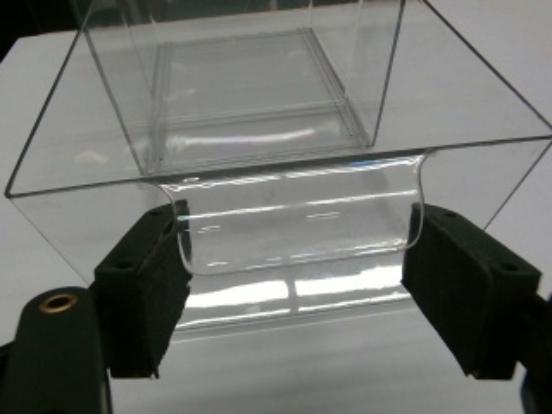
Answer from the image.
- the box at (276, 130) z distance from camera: 10.4 in
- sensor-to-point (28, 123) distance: 11.1 in
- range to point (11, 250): 8.0 in
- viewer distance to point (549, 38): 13.8 in
